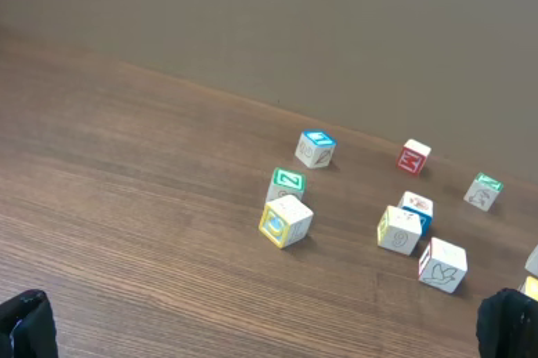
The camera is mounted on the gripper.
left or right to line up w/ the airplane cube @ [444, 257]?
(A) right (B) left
(A)
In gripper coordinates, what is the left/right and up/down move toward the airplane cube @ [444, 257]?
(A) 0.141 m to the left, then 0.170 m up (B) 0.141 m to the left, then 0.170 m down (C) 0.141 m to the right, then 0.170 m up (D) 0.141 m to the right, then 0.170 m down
(D)
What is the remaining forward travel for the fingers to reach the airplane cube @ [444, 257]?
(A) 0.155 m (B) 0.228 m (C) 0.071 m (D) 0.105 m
(B)
